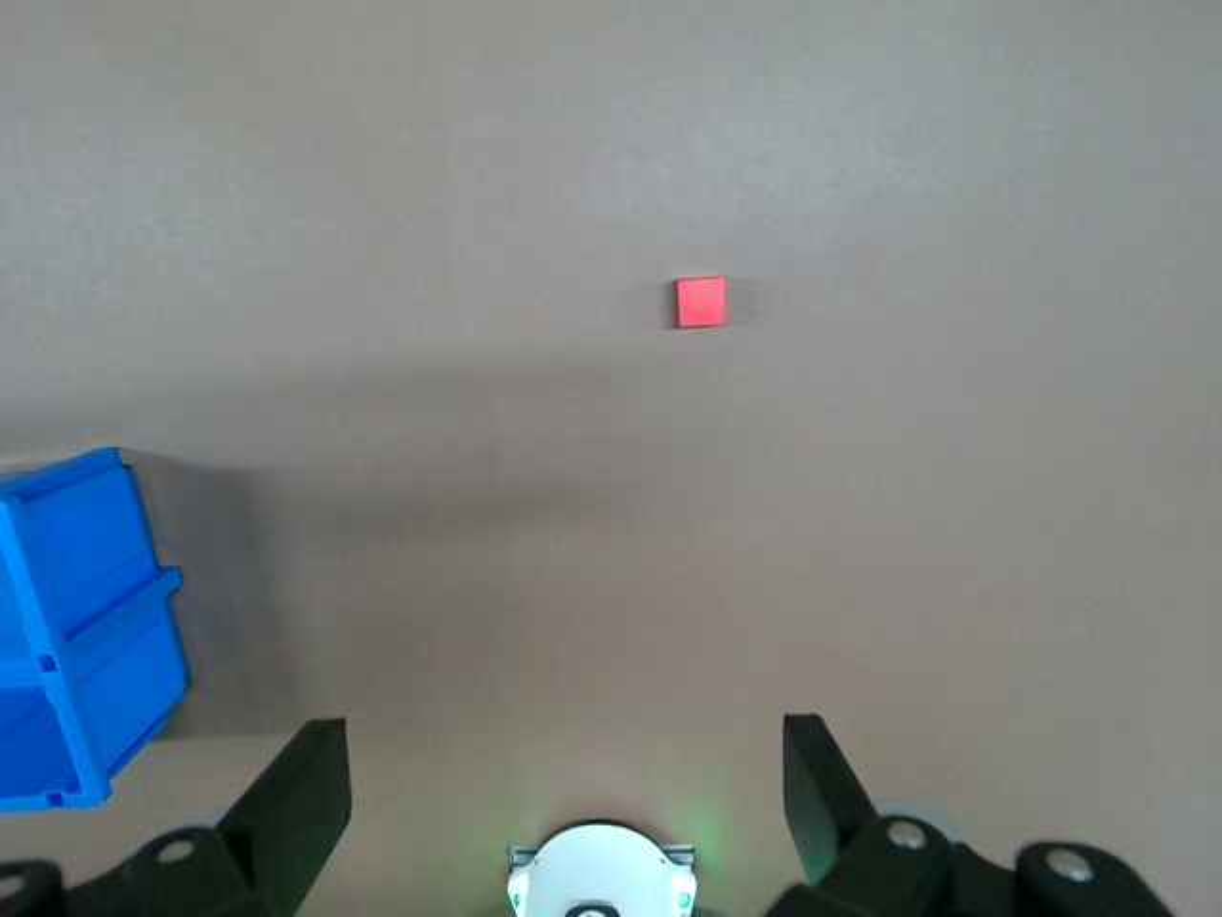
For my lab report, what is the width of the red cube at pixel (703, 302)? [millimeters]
39 mm
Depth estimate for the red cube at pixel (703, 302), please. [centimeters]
55.7 cm, roughly.
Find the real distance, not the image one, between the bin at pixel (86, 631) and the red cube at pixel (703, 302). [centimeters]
Approximately 52.7 cm.
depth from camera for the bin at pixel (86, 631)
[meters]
0.553 m or so.
